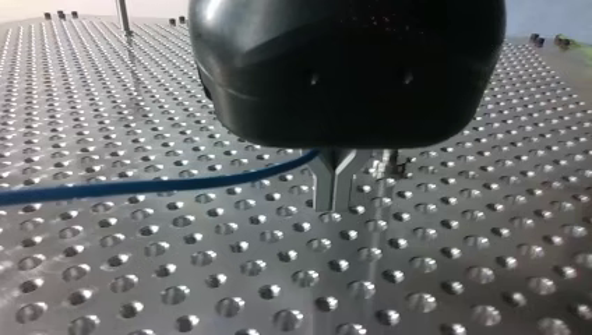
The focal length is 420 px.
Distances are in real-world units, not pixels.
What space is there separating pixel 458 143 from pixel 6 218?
0.786 ft

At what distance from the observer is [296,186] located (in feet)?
0.69

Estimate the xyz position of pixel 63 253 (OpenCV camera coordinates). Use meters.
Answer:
(-0.091, 0.028, 0.163)

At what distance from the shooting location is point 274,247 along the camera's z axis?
0.17 metres

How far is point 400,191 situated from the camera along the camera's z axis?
0.678 feet

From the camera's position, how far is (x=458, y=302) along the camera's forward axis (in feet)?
0.47

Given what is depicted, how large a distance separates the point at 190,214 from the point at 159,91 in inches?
7.72

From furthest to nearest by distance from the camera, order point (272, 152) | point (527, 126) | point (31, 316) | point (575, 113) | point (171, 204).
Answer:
point (575, 113) > point (527, 126) > point (272, 152) > point (171, 204) > point (31, 316)

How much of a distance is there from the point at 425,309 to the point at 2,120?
297 millimetres

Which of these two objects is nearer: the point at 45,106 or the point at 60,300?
the point at 60,300

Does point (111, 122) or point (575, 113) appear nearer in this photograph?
point (111, 122)

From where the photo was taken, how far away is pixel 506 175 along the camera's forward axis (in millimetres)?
223

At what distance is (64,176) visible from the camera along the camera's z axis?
219 mm

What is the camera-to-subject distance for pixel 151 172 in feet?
0.73

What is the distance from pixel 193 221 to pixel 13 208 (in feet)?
0.27

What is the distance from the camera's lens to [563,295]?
14.6 centimetres

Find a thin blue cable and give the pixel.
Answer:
[140,187]

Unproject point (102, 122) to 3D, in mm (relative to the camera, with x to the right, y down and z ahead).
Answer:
(-134, -40, 288)
